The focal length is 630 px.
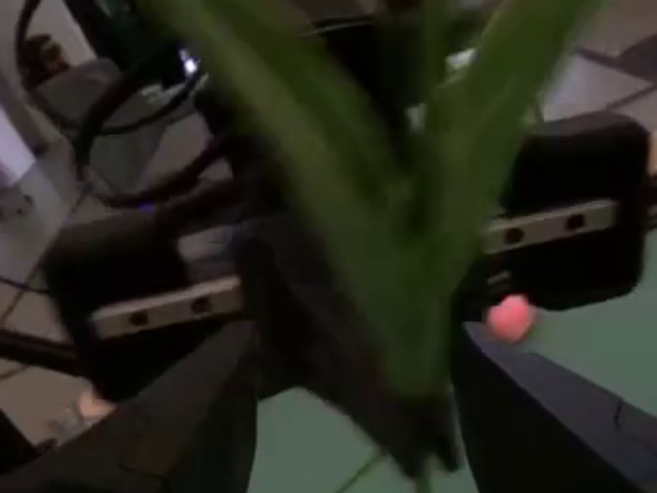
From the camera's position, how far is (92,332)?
18.6 cm

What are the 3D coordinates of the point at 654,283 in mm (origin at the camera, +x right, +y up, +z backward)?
(262, -30, -522)

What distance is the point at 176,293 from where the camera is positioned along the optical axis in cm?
18.5

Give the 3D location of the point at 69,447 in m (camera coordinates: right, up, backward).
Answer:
(-0.026, -0.020, -0.062)

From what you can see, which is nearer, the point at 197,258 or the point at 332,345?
the point at 332,345

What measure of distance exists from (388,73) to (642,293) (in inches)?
16.59

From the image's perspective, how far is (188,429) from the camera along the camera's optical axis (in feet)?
0.221

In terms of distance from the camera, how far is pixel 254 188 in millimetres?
187

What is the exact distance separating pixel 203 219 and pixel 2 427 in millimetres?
523

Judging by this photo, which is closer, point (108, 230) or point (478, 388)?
point (478, 388)

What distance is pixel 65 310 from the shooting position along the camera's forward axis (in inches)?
7.24

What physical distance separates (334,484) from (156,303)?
34.7 centimetres

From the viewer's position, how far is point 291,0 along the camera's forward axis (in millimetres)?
176

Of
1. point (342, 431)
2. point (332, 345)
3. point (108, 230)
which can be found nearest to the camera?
point (332, 345)

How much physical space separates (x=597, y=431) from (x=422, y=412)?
0.059 m

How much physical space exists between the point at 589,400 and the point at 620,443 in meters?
0.011

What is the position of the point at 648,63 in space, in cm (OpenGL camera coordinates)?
(145.3, 83.7, -292.7)

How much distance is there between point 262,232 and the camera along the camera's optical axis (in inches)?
6.63

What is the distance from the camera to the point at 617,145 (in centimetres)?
18.5

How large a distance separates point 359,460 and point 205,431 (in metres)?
0.451

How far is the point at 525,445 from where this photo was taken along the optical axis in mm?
81

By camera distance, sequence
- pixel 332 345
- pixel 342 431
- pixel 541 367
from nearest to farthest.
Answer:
pixel 541 367 < pixel 332 345 < pixel 342 431
